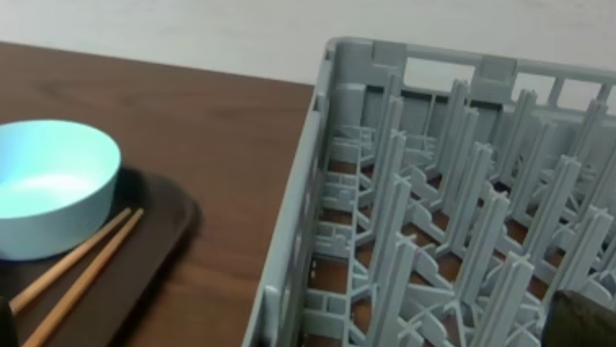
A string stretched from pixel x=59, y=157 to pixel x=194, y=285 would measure 15 centimetres.
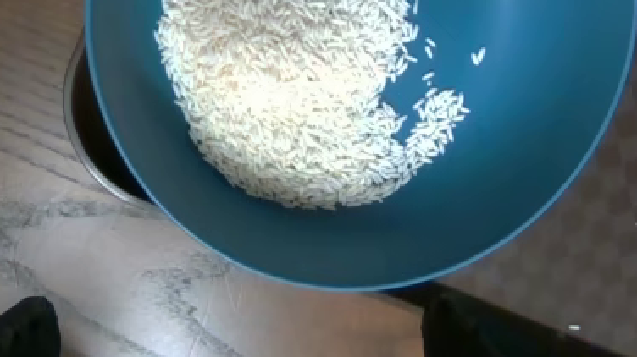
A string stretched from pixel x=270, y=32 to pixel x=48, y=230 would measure 13 centimetres.
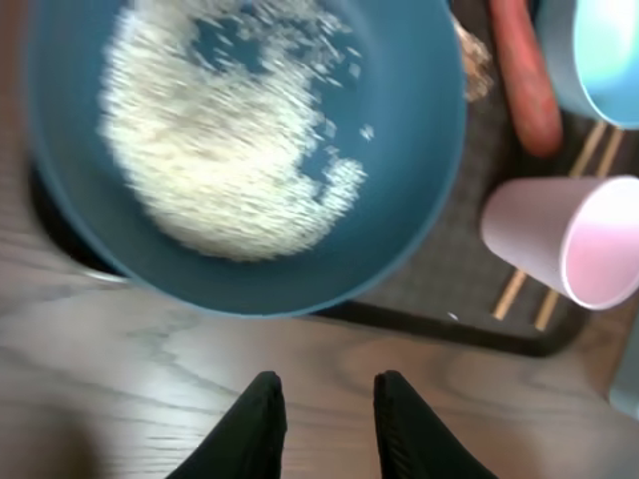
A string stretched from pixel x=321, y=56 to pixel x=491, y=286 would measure 21 centimetres.
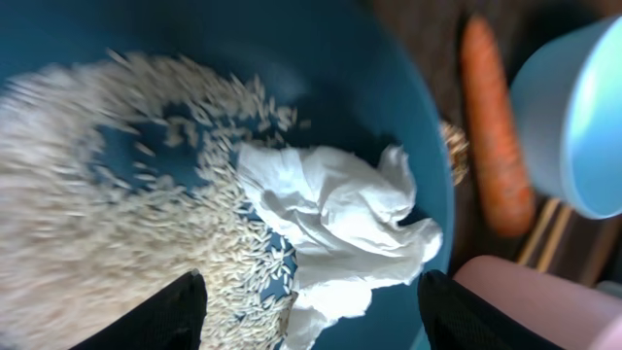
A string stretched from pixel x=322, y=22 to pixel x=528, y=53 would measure 17 centimetres.
